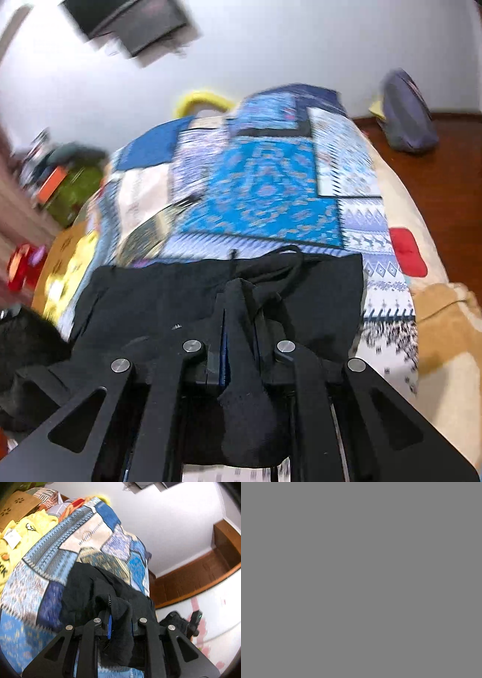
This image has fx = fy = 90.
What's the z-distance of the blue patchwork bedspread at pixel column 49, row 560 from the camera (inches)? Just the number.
9.5
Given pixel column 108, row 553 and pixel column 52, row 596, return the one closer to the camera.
pixel column 52, row 596
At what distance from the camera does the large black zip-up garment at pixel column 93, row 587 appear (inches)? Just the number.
9.3
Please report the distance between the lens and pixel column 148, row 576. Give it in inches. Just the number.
29.4
